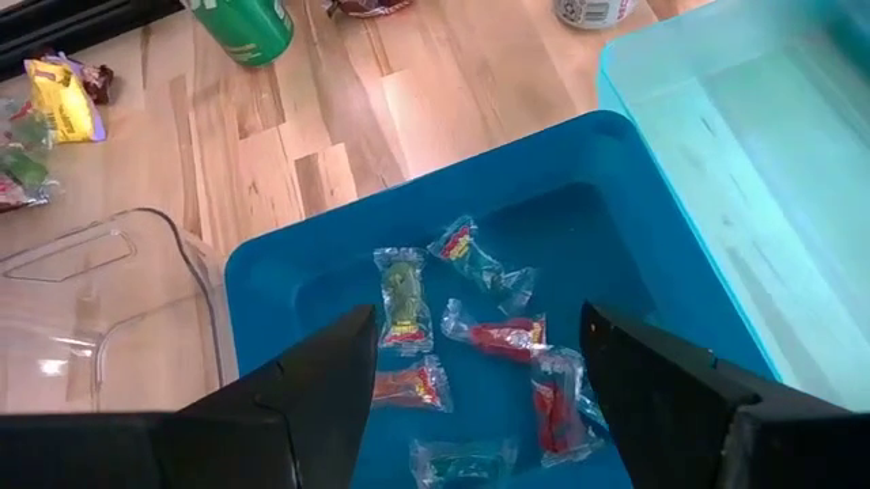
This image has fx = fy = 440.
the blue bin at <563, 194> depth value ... 309mm.
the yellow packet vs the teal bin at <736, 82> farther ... The yellow packet.
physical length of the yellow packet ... 79mm.
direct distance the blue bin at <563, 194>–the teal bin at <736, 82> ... 151mm.
